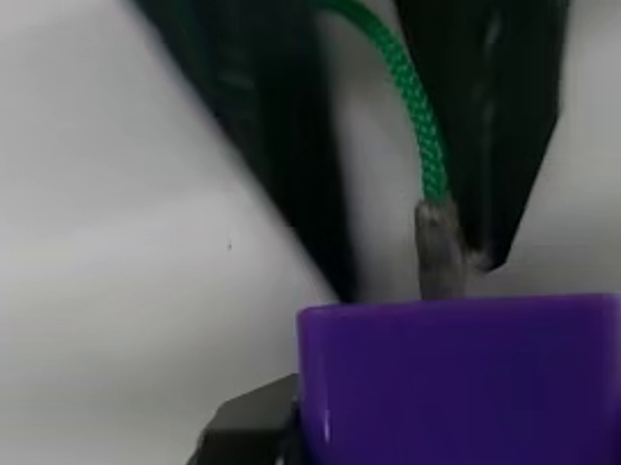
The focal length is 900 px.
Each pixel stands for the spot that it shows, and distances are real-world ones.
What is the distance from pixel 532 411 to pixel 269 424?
0.075 feet

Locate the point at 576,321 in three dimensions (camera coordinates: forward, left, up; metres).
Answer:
(0.078, -0.023, -0.008)

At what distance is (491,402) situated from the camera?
0.076 m

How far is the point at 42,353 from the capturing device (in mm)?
106

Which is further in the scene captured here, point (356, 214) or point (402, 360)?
point (356, 214)

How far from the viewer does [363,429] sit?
7.7 cm

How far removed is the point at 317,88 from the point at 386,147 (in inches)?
0.89

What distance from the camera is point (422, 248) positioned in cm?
9.8

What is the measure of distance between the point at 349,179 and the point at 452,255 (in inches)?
0.62

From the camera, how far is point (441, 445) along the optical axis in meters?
0.075

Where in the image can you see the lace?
(429, 140)

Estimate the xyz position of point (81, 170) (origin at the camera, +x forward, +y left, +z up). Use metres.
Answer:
(0.111, 0.027, 0.007)

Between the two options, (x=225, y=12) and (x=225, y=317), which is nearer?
(x=225, y=12)

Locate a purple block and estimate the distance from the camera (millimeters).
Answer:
(466, 456), 75 millimeters

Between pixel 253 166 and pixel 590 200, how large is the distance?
0.139ft

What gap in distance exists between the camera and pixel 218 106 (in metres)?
0.082

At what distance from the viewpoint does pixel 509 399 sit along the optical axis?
0.076 m

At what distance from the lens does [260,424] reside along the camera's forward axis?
7.7cm
